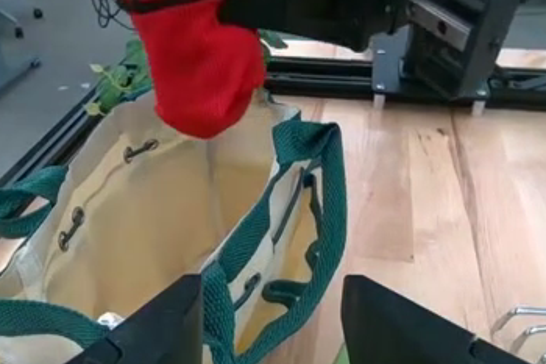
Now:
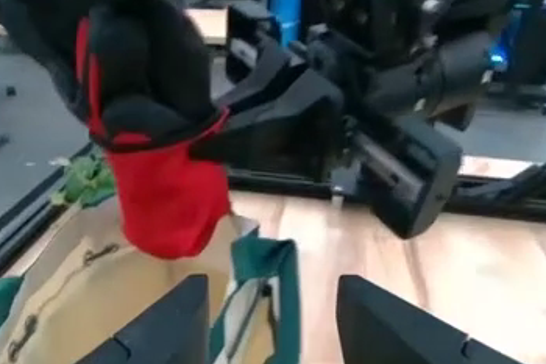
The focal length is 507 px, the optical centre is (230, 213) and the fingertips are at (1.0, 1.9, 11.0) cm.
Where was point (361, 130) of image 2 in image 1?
out of view
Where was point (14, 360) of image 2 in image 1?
[65, 248]
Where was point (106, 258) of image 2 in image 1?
[146, 155]
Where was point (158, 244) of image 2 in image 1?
[190, 113]
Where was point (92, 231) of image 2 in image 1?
[131, 127]
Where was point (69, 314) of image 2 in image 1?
[113, 208]
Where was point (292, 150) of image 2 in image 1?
[330, 15]
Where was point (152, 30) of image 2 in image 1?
out of view
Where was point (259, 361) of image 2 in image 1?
[304, 246]
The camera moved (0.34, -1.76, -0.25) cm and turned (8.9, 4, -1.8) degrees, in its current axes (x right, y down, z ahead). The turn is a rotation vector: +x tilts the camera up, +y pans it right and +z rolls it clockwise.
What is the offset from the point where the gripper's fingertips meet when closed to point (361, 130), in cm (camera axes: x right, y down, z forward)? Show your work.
In image 1: out of view, so can't triangulate
Estimated depth ≈ 26.5 cm
Right of the camera = (x − centre x) × depth ÷ focal length = (361 − 230) × 26.5 ÷ 507 = 6.8 cm
Down from the camera = (y − centre y) × depth ÷ focal length = (130 − 213) × 26.5 ÷ 507 = -4.3 cm
Offset = (right, down, depth) − fingertips = (6.8, -4.3, 26.5) − (1.0, 1.9, 11.0) = (5.8, -6.2, 15.5) cm
Is that point where the fingertips would close? no
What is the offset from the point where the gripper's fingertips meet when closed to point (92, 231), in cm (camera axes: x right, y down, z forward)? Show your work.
In image 1: (131, 127)
Lens distortion: small
With the camera's turn undone = (131, 127) rotated by (-8.9, -4, 1.8) degrees = (97, 202)
Disparity in y = 202 − 231 = -29 px
Pixels from centre = 202 − 213 = -11 px
Depth = (focal length × move down − pixels from centre × move ahead) ÷ disparity = (507 × (-1.76) − (-11) × (-0.25)) ÷ (-29) = (-892.32 − 2.75) ÷ (-29) = -895.07 ÷ (-29) = 30.9 cm
Right of the camera = (x − centre x) × depth ÷ focal length = (92 − 230) × 30.9 ÷ 507 = -8.4 cm
Down from the camera = (y − centre y) × depth ÷ focal length = (231 − 213) × 30.9 ÷ 507 = 1.1 cm
Offset = (right, down, depth) − fingertips = (-8.4, 1.1, 30.9) − (1.0, 1.9, 11.0) = (-9.4, -0.8, 19.9) cm
Is that point where the fingertips would close? no
